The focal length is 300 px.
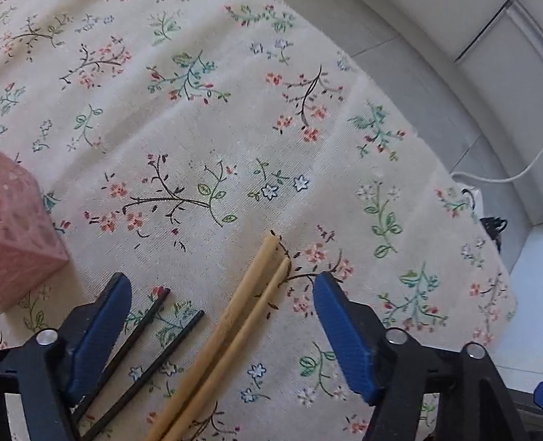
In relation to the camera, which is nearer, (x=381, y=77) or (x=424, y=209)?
(x=424, y=209)

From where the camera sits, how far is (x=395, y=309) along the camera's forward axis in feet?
0.539

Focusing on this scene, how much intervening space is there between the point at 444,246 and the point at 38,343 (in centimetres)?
21.4

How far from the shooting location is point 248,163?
0.545ft

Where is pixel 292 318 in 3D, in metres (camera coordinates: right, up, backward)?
(0.013, -0.053, -0.156)

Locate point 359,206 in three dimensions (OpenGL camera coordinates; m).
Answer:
(0.052, 0.008, -0.173)

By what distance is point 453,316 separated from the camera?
169mm

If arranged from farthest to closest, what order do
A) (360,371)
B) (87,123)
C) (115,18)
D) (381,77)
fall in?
1. (381,77)
2. (115,18)
3. (87,123)
4. (360,371)

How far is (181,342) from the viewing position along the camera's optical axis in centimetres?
14.3

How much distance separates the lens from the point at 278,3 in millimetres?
199

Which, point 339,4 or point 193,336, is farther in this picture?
point 339,4

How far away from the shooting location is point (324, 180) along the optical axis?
0.172 meters

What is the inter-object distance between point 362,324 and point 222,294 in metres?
0.084

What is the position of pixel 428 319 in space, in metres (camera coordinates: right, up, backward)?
(0.102, -0.064, -0.166)

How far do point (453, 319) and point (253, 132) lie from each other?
181 millimetres

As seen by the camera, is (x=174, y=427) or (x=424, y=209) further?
(x=424, y=209)

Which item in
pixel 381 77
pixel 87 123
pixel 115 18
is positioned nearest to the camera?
pixel 87 123

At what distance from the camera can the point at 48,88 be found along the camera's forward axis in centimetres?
15.5

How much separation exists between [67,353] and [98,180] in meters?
0.117

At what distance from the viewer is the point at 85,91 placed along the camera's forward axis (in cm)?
15.9

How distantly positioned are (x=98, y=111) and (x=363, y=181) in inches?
6.72

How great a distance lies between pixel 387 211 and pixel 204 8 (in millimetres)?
196

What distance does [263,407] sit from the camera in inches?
5.61
